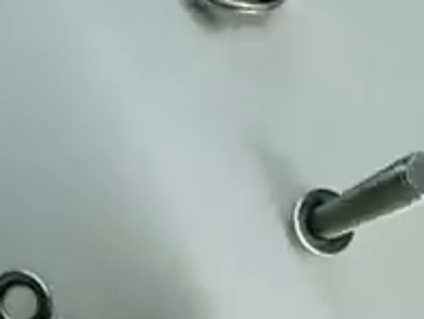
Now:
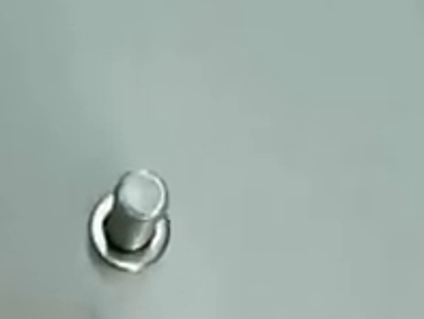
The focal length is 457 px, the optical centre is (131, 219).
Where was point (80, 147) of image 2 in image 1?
out of view
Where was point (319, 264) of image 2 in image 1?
out of view
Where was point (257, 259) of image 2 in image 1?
[386, 5]
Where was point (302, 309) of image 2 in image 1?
out of view
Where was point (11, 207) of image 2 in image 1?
[69, 5]
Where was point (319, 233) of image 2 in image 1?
out of view
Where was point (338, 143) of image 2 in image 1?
out of view
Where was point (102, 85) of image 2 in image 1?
out of view
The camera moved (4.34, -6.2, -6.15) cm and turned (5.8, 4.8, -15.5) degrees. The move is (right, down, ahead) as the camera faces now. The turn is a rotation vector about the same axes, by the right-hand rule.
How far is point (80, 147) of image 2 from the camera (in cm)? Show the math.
Same point in image 1: out of view, so can't triangulate
Estimated depth ≈ 23.1 cm
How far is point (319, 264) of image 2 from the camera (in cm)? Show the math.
Same point in image 1: out of view, so can't triangulate
Estimated depth ≈ 22.8 cm
